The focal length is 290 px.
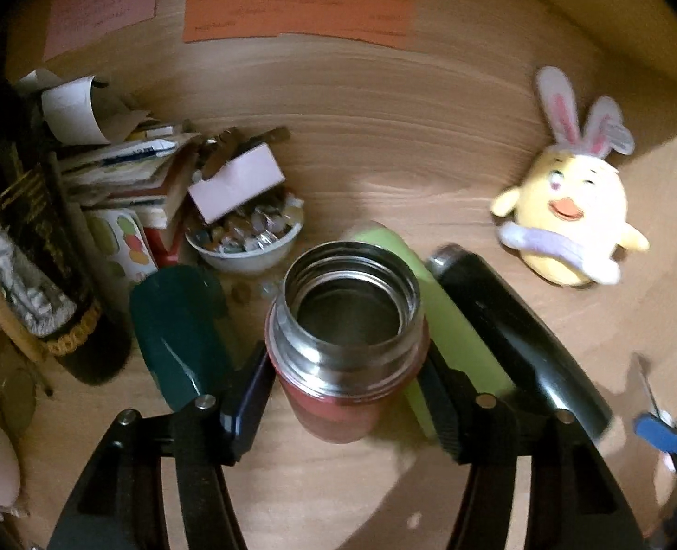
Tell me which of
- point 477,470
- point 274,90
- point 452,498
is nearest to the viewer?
point 477,470

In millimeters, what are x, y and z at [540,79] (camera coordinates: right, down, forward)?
(243, -239, 216)

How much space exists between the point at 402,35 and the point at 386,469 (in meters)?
0.36

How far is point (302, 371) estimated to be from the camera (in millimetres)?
85

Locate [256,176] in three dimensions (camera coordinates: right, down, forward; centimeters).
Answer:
(-6.3, -7.5, 20.3)

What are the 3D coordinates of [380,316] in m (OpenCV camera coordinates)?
(0.016, 0.016, 0.109)

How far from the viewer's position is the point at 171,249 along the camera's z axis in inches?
7.68

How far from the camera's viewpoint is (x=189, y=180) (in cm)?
19.8

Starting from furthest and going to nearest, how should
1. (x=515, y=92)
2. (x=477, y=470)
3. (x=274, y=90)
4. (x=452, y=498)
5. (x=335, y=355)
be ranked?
(x=515, y=92) → (x=274, y=90) → (x=452, y=498) → (x=335, y=355) → (x=477, y=470)

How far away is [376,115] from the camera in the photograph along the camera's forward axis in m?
0.25

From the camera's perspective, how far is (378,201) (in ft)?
1.08

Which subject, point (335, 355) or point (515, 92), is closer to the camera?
point (335, 355)

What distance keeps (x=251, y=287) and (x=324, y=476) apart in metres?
0.17

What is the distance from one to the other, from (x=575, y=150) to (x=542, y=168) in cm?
5.4

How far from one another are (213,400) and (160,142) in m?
0.16

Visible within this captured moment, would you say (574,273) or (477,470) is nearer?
(477,470)

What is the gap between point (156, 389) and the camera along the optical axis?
169mm

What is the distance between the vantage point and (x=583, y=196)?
22.3cm

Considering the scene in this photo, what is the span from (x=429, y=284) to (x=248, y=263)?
0.14 meters

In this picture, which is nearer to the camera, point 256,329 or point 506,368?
point 506,368

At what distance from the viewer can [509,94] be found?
245mm

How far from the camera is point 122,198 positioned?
145 millimetres
